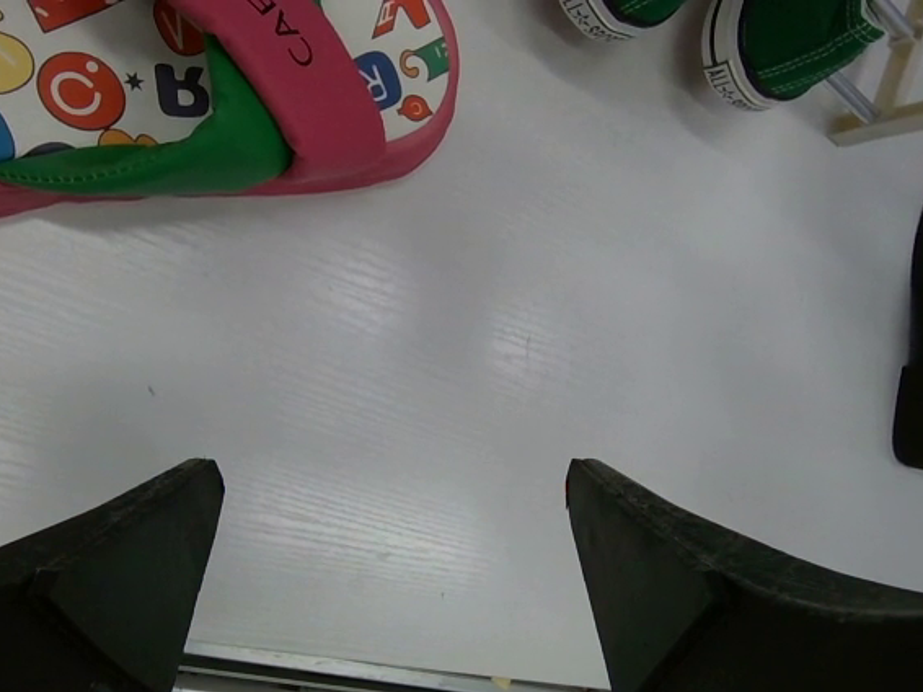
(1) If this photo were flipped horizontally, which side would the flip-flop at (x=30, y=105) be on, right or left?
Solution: right
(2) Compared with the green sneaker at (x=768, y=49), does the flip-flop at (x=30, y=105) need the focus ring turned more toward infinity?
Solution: no
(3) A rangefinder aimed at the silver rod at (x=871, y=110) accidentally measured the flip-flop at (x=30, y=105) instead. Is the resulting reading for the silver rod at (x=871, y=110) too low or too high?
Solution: too low
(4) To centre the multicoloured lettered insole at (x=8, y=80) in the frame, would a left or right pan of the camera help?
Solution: left
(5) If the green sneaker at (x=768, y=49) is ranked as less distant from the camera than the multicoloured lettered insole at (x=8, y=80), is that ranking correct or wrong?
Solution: wrong
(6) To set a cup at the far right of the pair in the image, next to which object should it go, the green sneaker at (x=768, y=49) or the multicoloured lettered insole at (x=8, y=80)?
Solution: the green sneaker
